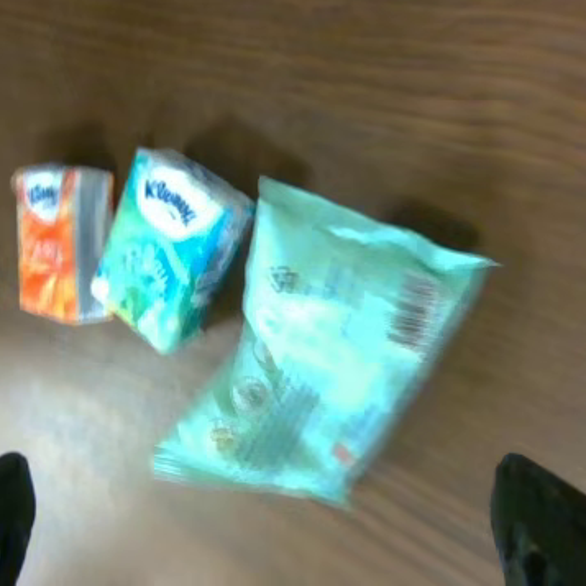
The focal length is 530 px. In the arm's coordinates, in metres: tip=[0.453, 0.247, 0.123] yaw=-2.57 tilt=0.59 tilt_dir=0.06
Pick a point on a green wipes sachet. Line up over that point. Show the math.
Green wipes sachet: pixel (360, 293)
Going straight down, the gripper lands at: (398, 359)
Gap right in the image ≈ -0.011 m
Gap up in the image ≈ 0.021 m
Image right, in the arm's axes = (cos(yaw), sin(yaw)) = (cos(-2.57), sin(-2.57)) = (-0.841, -0.541)
Image up, in the arm's axes = (-sin(yaw), cos(yaw)) = (0.541, -0.841)
Move = gap right × image right + gap up × image up = -0.011 × (-0.841, -0.541) + 0.021 × (0.541, -0.841) = (0.021, -0.012) m
New position = tip + move = (0.453, 0.247) + (0.021, -0.012) = (0.474, 0.235) m
Length of the move = √(0.021² + (-0.012)²) = 0.024 m
Lined up already (within 0.02 m)? 0.024 ≥ 0.02, so no
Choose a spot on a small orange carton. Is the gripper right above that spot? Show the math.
Small orange carton: pixel (64, 194)
Going straight down, the gripper lands at: (398, 359)
Gap right in the image ≈ -0.163 m
Gap up in the image ≈ 0.054 m
Image right, in the arm's axes = (cos(yaw), sin(yaw)) = (cos(-2.57), sin(-2.57)) = (-0.841, -0.541)
Image up, in the arm's axes = (-sin(yaw), cos(yaw)) = (0.541, -0.841)
Move = gap right × image right + gap up × image up = -0.163 × (-0.841, -0.541) + 0.054 × (0.541, -0.841) = (0.166, 0.043) m
New position = tip + move = (0.453, 0.247) + (0.166, 0.043) = (0.619, 0.290) m
Length of the move = √(0.166² + 0.043²) = 0.171 m
Lined up (within 0.02 m)? 0.171 ≥ 0.02, so no
